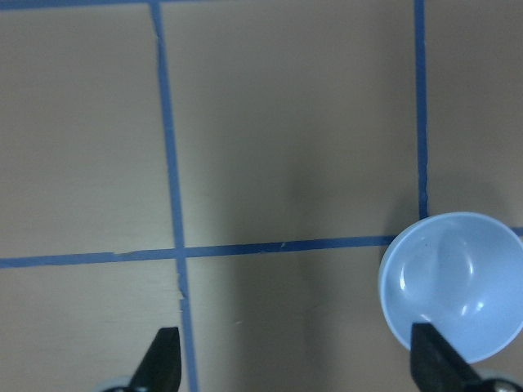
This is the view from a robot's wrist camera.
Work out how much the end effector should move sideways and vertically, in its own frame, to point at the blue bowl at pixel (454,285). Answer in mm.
right by 175 mm and down by 54 mm
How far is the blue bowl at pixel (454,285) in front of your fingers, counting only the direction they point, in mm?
211 mm
